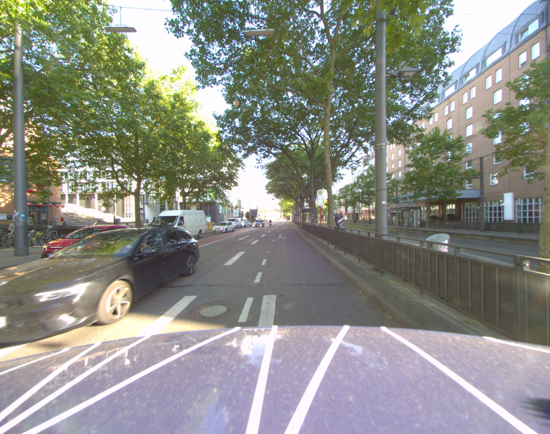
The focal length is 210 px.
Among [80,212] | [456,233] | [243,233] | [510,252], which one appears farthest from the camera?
[80,212]

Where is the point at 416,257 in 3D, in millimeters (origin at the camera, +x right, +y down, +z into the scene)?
(2372, 681, 3535)

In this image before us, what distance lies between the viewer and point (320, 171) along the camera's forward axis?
2320 centimetres

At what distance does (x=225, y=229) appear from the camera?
27.1m

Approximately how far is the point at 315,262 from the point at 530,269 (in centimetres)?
697

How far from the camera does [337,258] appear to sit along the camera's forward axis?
787 cm

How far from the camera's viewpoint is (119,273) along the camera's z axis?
3422mm

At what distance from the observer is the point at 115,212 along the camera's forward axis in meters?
49.7

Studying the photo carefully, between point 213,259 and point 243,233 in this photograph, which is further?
point 243,233

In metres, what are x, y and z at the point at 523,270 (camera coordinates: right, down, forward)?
(7.94, 1.71, 6.73)

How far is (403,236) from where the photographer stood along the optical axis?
18290 mm

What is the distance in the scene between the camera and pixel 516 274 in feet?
6.59

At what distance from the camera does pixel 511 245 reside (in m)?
12.2

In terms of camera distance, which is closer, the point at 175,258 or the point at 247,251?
the point at 175,258

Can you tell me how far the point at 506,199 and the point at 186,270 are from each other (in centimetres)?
3945

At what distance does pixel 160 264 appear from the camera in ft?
14.6

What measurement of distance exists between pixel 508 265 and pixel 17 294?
12448 mm

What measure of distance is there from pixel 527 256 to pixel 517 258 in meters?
0.83

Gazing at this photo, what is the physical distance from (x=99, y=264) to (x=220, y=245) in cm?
1016

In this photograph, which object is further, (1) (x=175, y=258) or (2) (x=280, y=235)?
(2) (x=280, y=235)

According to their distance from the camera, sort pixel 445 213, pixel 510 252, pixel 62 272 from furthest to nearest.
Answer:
pixel 445 213 → pixel 510 252 → pixel 62 272

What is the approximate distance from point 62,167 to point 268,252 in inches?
872

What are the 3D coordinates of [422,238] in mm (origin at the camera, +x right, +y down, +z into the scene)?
(11628, 1711, 16582)
